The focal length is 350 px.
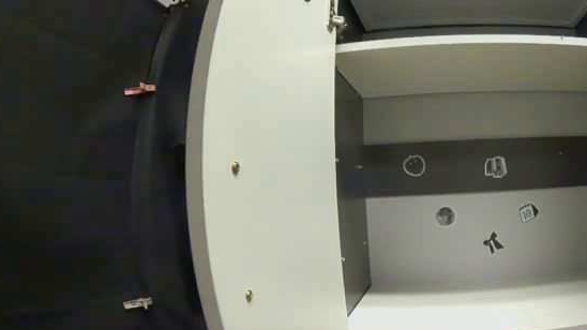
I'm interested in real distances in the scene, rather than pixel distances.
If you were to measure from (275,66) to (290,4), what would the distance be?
91 millimetres

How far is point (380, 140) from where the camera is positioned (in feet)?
2.24

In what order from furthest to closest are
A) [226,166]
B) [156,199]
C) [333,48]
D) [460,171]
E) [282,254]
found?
[156,199], [460,171], [333,48], [282,254], [226,166]

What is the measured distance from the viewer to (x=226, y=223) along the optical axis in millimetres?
226

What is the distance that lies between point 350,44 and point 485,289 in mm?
526

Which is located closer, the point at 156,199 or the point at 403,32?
the point at 403,32

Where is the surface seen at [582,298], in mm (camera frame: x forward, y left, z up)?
(345, -422, -239)

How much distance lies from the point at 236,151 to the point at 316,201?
0.524 ft

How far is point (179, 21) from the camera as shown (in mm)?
1122

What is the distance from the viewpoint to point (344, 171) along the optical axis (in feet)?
1.77

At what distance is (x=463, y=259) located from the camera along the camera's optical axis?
593mm

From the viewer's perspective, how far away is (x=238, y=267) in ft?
0.75

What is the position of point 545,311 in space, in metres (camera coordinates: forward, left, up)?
(0.345, -0.340, -0.243)

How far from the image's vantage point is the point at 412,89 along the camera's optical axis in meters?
0.64

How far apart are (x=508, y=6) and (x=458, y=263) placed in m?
0.60

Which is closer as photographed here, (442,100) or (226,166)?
(226,166)

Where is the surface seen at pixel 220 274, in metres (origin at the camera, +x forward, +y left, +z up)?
(0.209, 0.052, -0.077)

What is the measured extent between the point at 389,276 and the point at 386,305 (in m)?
0.15

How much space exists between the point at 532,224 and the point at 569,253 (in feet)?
0.37

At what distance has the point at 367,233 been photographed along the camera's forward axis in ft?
2.21

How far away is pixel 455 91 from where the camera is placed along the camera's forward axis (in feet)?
2.04

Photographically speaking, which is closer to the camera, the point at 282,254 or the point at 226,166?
the point at 226,166

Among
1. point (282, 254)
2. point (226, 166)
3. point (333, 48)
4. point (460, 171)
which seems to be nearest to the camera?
point (226, 166)
